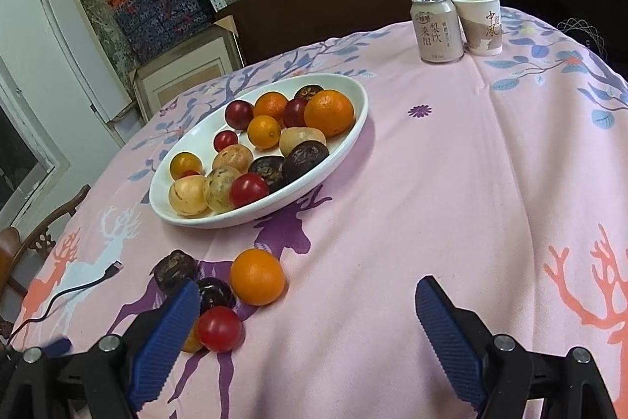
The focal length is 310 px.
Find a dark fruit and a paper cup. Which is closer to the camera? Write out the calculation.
Dark fruit: pixel (307, 153), depth: about 22.5 cm
Paper cup: pixel (478, 8), depth: about 29.0 cm
Compare the depths: 22.5 < 29.0
Answer: dark fruit
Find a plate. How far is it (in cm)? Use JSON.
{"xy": [197, 140], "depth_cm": 38.6}
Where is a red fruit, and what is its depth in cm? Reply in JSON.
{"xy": [250, 187], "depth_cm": 22.6}
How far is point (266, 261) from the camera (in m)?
0.192
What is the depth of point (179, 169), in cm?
31.8
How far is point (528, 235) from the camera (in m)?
0.159
